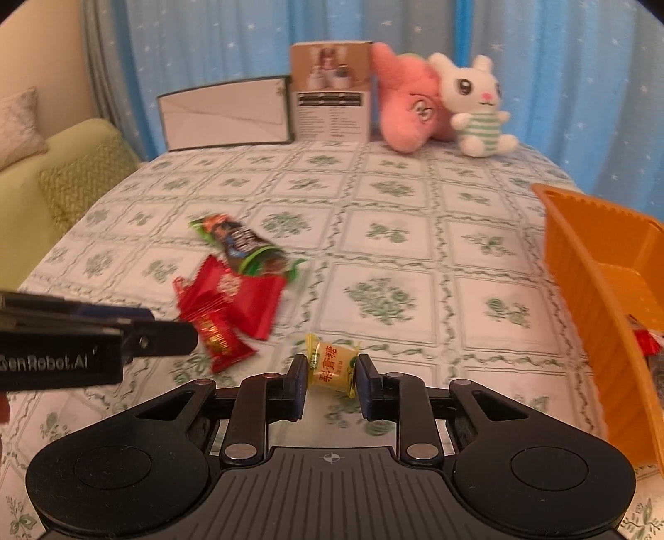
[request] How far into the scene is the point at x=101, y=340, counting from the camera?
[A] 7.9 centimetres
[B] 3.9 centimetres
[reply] [A] 7.9 centimetres
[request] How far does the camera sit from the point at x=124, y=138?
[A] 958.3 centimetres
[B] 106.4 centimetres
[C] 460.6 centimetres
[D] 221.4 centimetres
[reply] [B] 106.4 centimetres
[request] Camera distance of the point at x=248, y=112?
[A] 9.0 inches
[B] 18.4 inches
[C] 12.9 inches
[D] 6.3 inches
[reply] [B] 18.4 inches
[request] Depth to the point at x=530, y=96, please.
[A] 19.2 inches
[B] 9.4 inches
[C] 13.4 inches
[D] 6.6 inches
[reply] [A] 19.2 inches
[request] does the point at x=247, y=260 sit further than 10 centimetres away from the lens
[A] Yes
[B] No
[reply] [A] Yes
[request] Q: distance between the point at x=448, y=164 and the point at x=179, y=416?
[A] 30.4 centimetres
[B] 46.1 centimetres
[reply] [B] 46.1 centimetres
